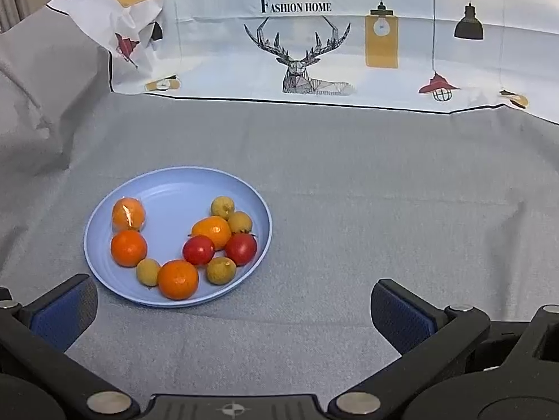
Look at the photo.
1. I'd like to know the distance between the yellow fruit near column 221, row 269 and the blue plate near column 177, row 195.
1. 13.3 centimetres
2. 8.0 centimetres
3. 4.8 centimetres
1
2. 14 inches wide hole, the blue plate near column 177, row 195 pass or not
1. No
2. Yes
2
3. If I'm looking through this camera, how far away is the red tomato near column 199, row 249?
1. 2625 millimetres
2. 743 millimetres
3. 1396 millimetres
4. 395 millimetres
4
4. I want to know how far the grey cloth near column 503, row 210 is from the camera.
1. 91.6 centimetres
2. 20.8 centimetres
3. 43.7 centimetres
3
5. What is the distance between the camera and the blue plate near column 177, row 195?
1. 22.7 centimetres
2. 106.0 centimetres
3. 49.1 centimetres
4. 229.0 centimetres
3
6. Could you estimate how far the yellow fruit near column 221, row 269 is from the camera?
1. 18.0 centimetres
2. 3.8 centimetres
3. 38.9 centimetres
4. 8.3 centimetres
3
